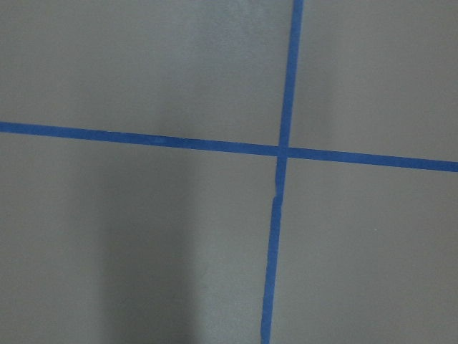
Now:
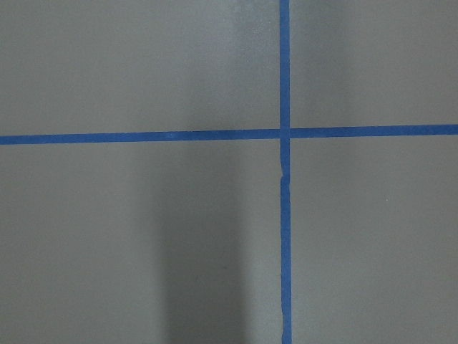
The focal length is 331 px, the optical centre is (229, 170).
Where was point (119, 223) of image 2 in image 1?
[92, 231]
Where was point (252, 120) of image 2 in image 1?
[250, 134]
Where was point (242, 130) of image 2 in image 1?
[239, 143]
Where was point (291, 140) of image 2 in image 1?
[289, 159]
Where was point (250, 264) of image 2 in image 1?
[232, 284]
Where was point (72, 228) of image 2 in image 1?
[36, 232]
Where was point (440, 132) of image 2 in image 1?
[433, 167]
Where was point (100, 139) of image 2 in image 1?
[78, 135]
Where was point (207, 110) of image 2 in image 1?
[203, 117]
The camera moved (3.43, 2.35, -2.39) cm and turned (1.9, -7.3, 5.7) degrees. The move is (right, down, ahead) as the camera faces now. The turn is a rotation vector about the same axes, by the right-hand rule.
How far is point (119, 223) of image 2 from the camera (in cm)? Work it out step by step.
In image 1: (92, 231)
Lens distortion: small
With the camera's turn undone = (92, 231) rotated by (-1.9, 7.3, -5.7) degrees = (145, 250)
Parallax in y = 250 - 223 = 27 px
Pixels from centre = 250 - 170 = 80 px
Depth = (focal length · move down - pixels from centre · move ahead) / parallax = (331 · 2.35 - 80 · (-2.39)) / 27 = (777.85 - (-191.2)) / 27 = 969.05 / 27 = 35.9 cm
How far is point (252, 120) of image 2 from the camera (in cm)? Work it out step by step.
In image 1: (250, 134)
Lens distortion: small
With the camera's turn undone = (250, 134) rotated by (-1.9, 7.3, -5.7) degrees = (290, 141)
Parallax in x = 290 - 252 = 38 px
Pixels from centre = 290 - 229 = 61 px
Depth = (focal length · move right - pixels from centre · move ahead) / parallax = (331 · 3.43 - 61 · (-2.39)) / 38 = (1135.33 - (-145.79)) / 38 = 1281.12 / 38 = 33.7 cm
